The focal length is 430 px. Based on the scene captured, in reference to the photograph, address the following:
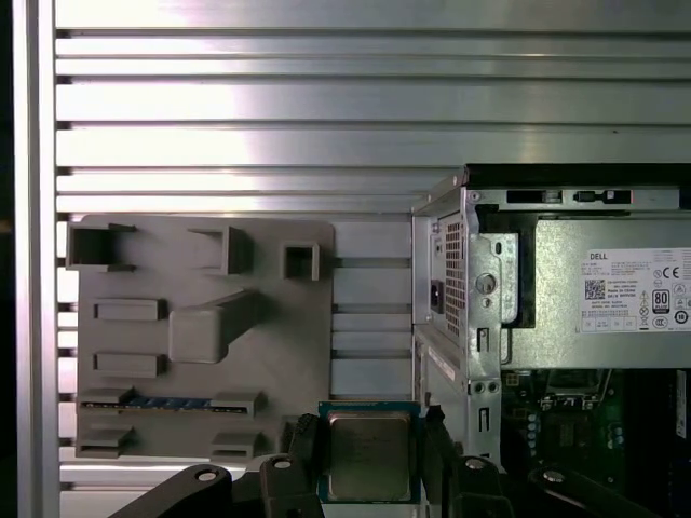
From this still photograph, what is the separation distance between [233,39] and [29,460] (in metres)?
0.413

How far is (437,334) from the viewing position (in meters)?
0.318

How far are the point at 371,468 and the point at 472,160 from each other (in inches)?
11.48

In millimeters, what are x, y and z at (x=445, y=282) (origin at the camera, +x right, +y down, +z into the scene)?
(74, 13, 311)

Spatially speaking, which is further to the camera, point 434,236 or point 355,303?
point 355,303

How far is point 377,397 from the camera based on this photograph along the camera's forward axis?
374mm

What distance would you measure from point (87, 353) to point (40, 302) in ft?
0.212

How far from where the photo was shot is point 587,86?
36.9 cm

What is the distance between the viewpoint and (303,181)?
0.372 meters

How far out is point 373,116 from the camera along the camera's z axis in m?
0.370

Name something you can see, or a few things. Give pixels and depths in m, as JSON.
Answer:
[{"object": "ribbed metal table", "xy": [324, 108], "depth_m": 0.370}]

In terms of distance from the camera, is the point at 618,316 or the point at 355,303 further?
the point at 355,303

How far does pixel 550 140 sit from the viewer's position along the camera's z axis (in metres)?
0.370

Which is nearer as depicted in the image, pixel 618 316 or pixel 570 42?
pixel 618 316

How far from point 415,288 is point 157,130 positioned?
26.4 cm

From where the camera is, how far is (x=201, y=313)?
0.228 m

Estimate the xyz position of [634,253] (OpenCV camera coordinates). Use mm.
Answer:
(147, -6, 214)

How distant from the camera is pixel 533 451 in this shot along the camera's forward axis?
348 mm
